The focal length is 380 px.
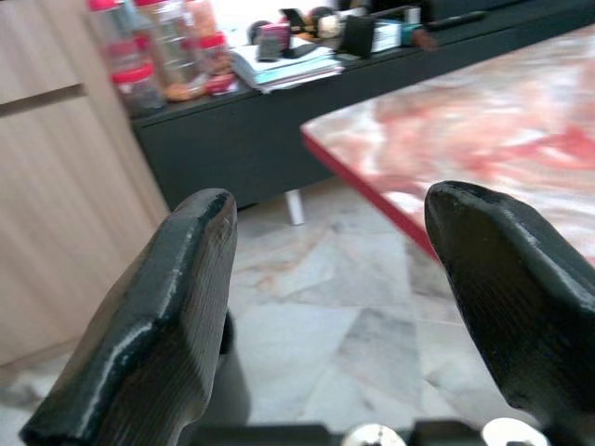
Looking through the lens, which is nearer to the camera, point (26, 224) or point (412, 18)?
point (26, 224)

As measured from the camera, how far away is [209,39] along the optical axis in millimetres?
1066

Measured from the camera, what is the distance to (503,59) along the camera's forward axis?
0.427 m

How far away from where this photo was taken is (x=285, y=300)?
3.752 ft

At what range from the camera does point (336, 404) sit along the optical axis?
2.877ft

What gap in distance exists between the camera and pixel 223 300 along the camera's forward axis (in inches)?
3.20

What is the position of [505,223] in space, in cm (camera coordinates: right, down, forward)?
(3.8, 0.1, 6.8)

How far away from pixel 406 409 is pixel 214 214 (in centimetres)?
92.3

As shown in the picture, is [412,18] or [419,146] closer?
[419,146]

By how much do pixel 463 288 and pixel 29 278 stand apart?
1070mm

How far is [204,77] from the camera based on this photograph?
1043 mm

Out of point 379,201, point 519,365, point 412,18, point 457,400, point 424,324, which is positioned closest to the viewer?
point 519,365

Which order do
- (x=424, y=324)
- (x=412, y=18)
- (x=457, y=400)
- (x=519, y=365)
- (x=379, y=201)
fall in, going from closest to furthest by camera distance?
(x=519, y=365) < (x=379, y=201) < (x=457, y=400) < (x=424, y=324) < (x=412, y=18)

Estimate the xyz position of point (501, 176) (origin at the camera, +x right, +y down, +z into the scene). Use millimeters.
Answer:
(135, -28, 244)

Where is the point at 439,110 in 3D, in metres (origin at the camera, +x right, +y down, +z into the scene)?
(0.133, -0.100, 0.344)

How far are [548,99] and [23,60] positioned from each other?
2.635 feet

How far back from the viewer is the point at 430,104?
0.359m

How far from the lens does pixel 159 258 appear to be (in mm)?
62

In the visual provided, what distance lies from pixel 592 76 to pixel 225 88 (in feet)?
2.733

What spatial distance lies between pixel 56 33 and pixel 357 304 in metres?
0.925

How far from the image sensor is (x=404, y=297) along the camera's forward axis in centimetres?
107.5

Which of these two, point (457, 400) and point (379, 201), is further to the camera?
point (457, 400)

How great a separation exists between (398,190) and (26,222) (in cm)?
88.5
